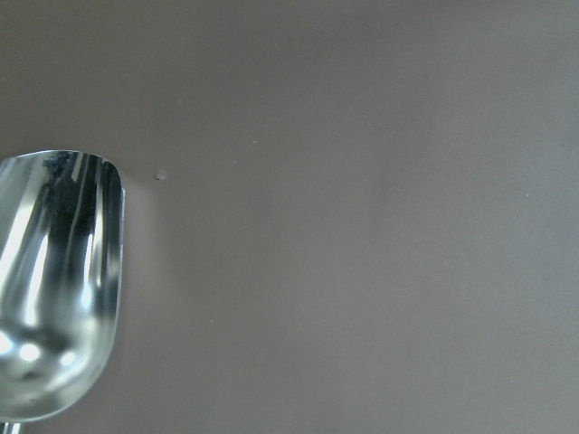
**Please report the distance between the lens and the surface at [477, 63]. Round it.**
about 0.25m

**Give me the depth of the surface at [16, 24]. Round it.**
about 0.25m

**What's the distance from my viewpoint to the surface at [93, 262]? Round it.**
about 0.26m

